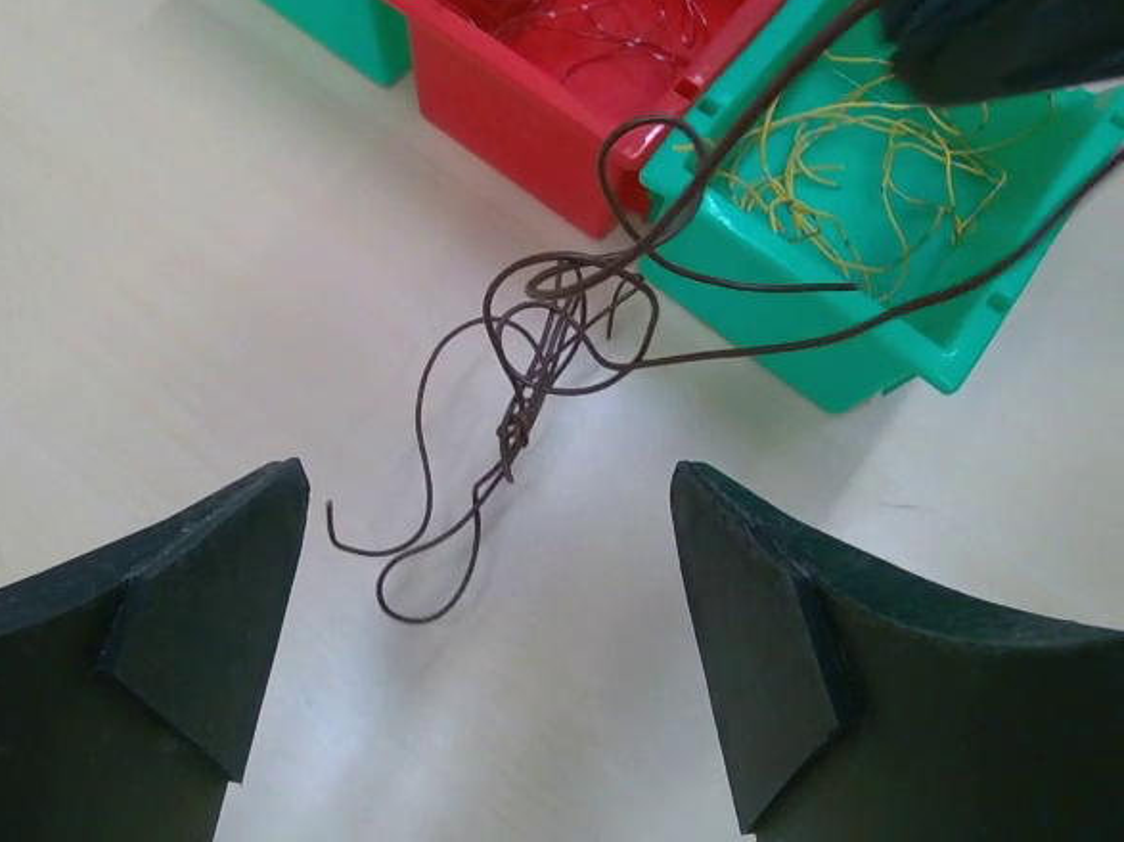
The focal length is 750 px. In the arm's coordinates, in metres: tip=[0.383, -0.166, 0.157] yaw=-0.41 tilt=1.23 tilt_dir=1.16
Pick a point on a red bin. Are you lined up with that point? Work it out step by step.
Red bin: at (556, 33)
Spot straight below the gripper: (502, 559)
Error right in the picture ≈ 0.025 m
Error up in the picture ≈ 0.233 m
Picture right, in the arm's axes = (cos(yaw), sin(yaw)) = (cos(-0.41), sin(-0.41)) = (0.917, -0.399)
Picture up, in the arm's axes = (-sin(yaw), cos(yaw)) = (0.399, 0.917)
Move = error right * picture right + error up * picture up = 0.025 * (0.917, -0.399) + 0.233 * (0.399, 0.917) = (0.116, 0.204) m
Goal = tip + move = (0.383, -0.166) + (0.116, 0.204) = (0.499, 0.038) m
Length of the move = sqrt(0.116^2 + 0.204^2) = 0.235 m
Lined up (within 0.02 m)? 0.235 >= 0.02, so no
